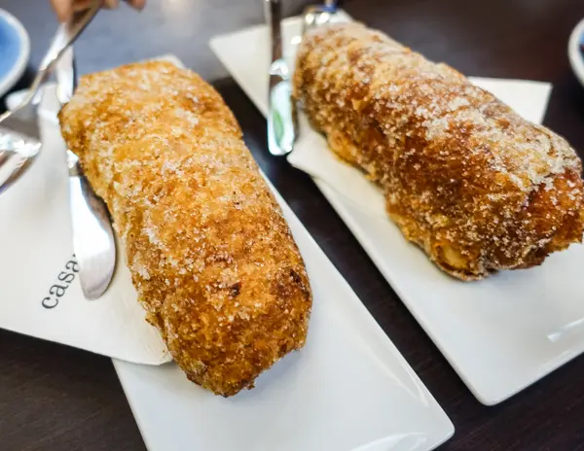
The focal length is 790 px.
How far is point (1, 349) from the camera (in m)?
0.352
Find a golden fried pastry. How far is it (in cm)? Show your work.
Location: (191, 220)
Opposite edges: (118, 68), (264, 368)
Span in the image = sqrt((264 - 118)^2 + (368 - 68)^2) = 334 px
True span: about 14.0 cm
Depth = focal length * true span / span in the image = 790 * 14.0 / 334 = 33.1 cm
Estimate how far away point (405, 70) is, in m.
0.379
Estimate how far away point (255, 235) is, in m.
0.325
